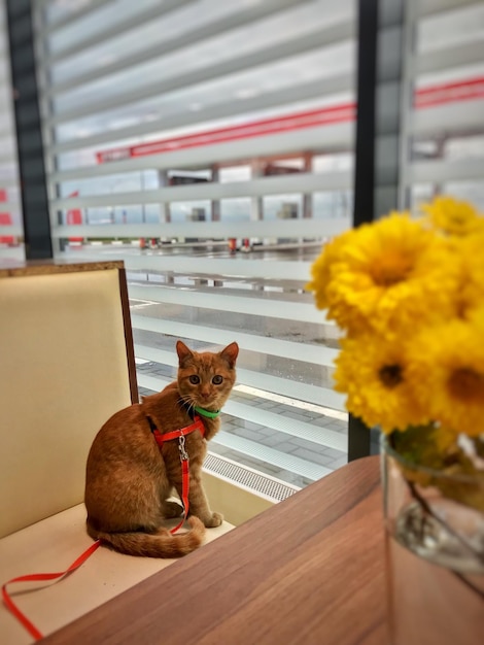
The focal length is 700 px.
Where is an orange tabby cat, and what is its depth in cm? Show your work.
Position in the image: (152, 466)
Endpoints: (117, 550), (206, 352)
Span in pixels = sqrt((206 - 117)**2 + (550 - 352)**2) = 217 px
Physical span ~ 25.4 cm
Depth = focal length * physical span / span in pixels = 700 * 25.4 / 217 = 81.9 cm
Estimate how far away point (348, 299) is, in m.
0.428
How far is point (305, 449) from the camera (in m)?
0.994
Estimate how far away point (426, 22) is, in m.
0.781
